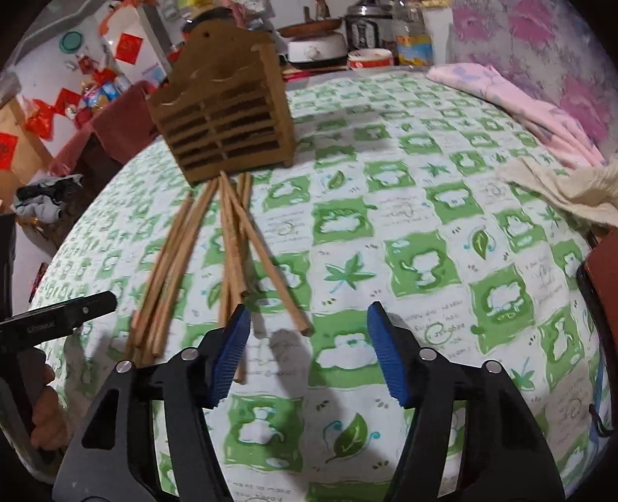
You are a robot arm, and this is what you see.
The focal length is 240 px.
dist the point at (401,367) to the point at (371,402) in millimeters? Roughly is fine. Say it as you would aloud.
Forty-five millimetres
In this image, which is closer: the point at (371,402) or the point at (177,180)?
The point at (371,402)
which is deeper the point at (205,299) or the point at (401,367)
The point at (205,299)
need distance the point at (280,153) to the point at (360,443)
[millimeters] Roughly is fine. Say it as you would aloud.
Two hundred fifty-six millimetres
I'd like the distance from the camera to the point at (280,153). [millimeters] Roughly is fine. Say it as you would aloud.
Two hundred thirty-nine millimetres
